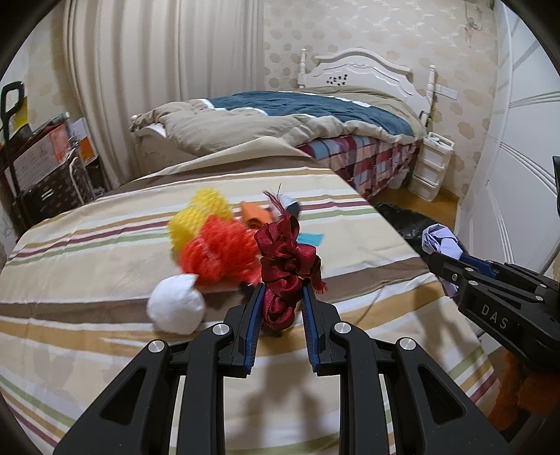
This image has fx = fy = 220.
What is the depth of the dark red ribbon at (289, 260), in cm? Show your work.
True size ≈ 3.3 cm
Edges: (260, 263), (319, 257)
Size in the image = √((319 − 260)² + (263 − 257)²) = 59 px
Depth = focal length × true size ÷ size in the image = 220 × 3.3 ÷ 59 = 12.3 cm
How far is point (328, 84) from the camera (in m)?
1.955
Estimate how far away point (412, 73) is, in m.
1.302
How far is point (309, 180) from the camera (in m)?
0.353
